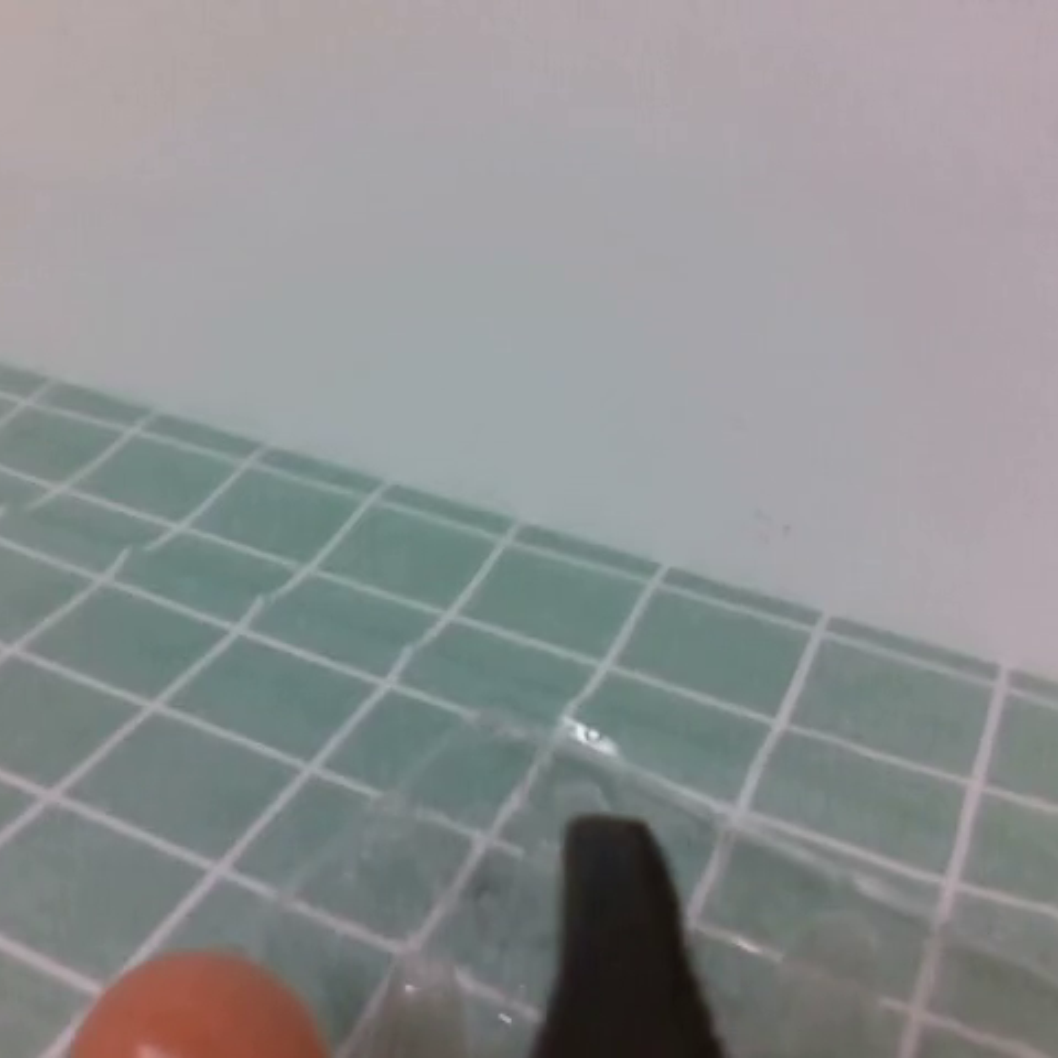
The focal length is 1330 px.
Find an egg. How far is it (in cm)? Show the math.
Pixel: (201, 1010)
Edge pixels: (95, 1003), (305, 1003)
Size in the image = 305 - 95 = 210 px
Physical size ~ 3.4 cm
Depth = focal length * physical size / size in the image = 1330 * 3.4 / 210 = 21.5 cm
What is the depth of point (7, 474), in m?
0.437
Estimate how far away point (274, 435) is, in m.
0.450
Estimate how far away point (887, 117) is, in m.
0.302
